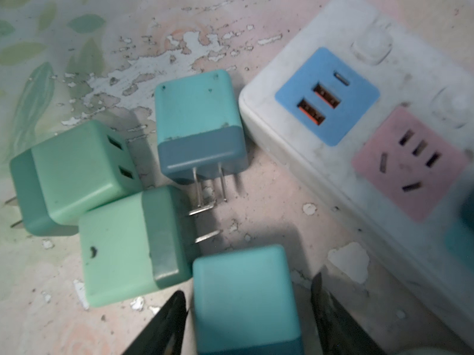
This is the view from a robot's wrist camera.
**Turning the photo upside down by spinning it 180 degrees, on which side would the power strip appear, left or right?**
Left.

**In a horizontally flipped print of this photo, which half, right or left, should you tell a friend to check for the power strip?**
Left.

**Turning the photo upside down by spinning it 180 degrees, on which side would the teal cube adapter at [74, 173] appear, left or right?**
Right.

